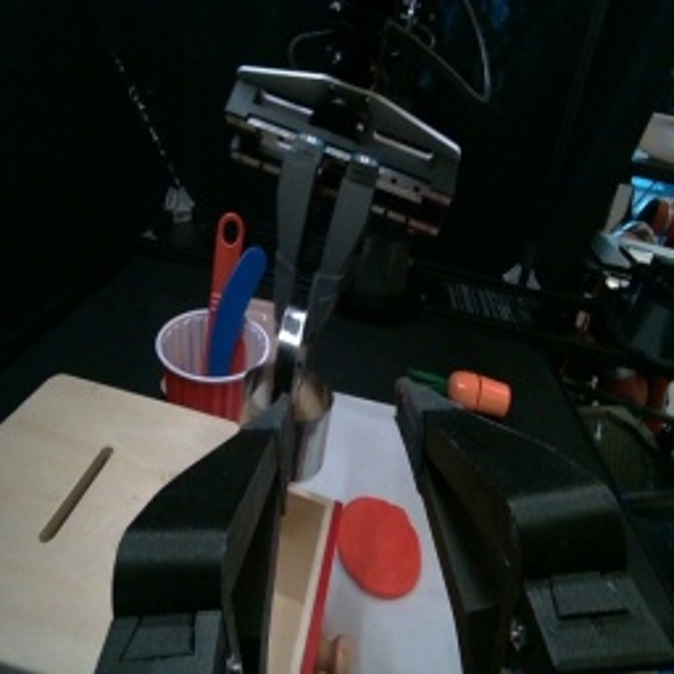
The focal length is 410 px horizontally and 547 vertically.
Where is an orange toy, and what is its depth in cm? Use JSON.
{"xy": [475, 390], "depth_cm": 52.1}
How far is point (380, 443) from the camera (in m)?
0.471
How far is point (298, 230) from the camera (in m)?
0.226
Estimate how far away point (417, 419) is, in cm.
12.3
